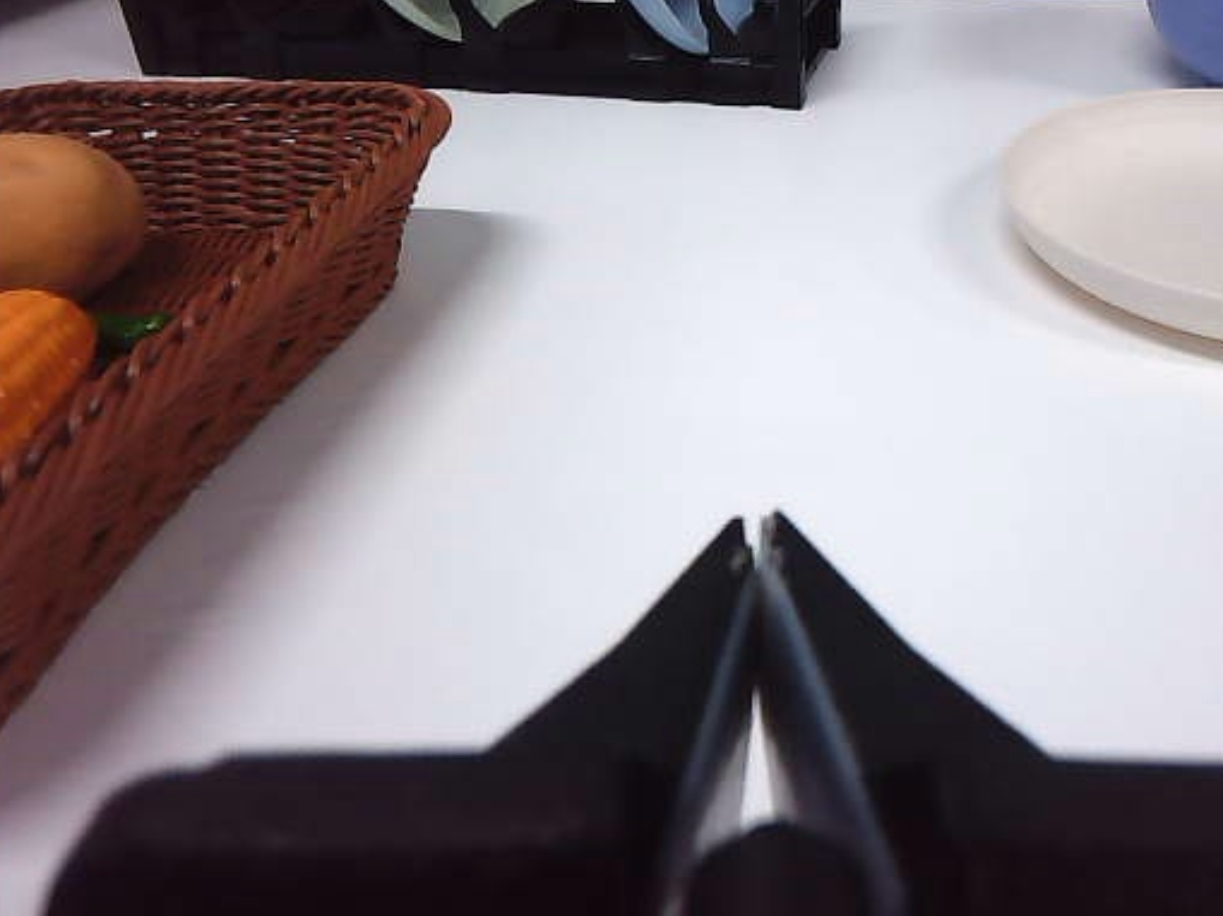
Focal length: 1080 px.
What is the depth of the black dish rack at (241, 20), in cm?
61.1
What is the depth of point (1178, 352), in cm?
35.7
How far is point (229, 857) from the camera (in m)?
0.053
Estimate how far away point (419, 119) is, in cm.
37.8
